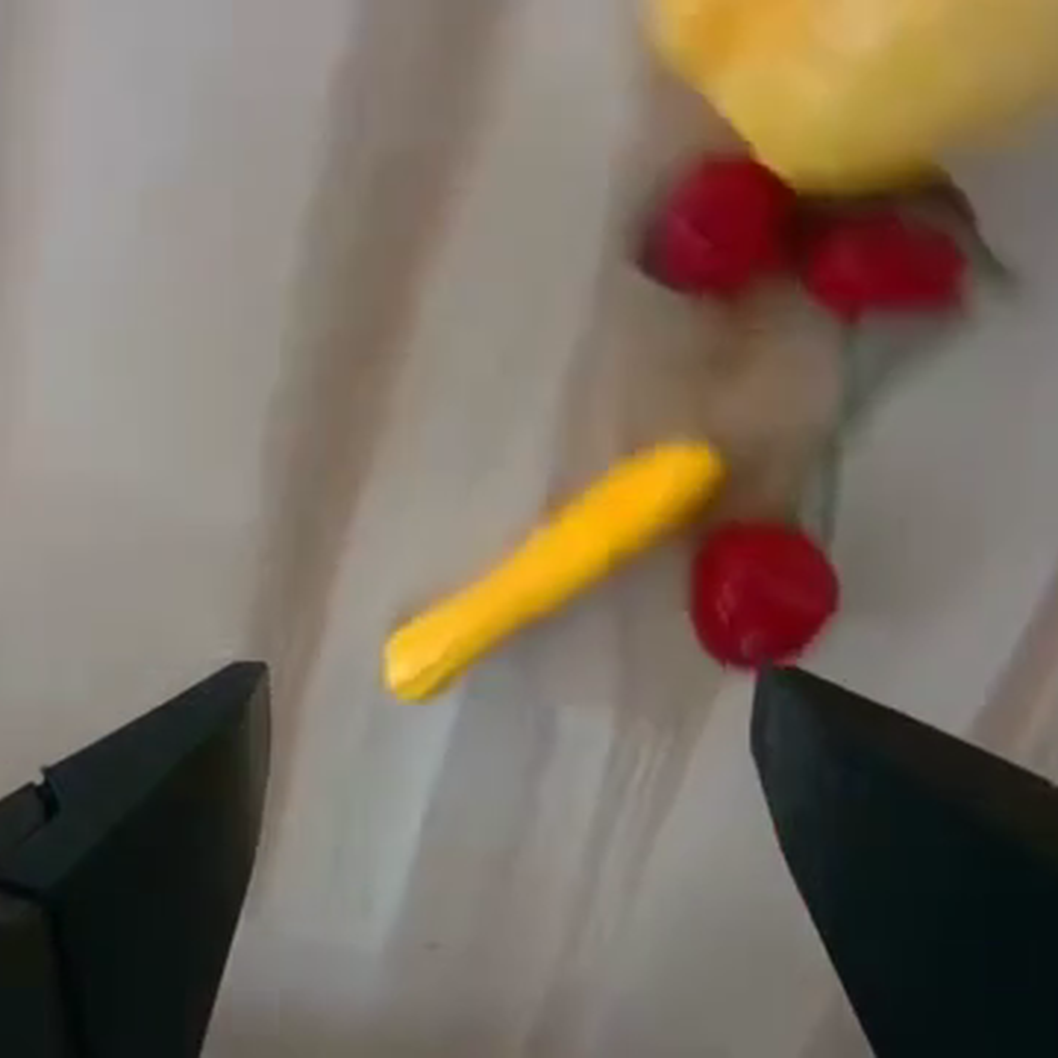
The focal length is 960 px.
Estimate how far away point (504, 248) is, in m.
0.147
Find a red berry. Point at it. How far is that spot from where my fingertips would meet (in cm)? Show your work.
Where the fingertips would meet: at (516, 705), depth ~ 11.0 cm
Red berry: at (762, 595), depth ~ 14.2 cm
Forward = object depth - fingertip depth = 14.2 - 11.0 = 3.2 cm
Right of the fingertips ~ 4.0 cm
Down from the fingertips ~ -1.1 cm
Total distance = sqrt(forward**2 + right**2 + down**2) = sqrt(3.2**2 + 4.0**2 + (-1.1)**2) = 5.2 cm
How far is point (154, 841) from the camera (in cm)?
7.2
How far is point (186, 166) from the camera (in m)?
0.149
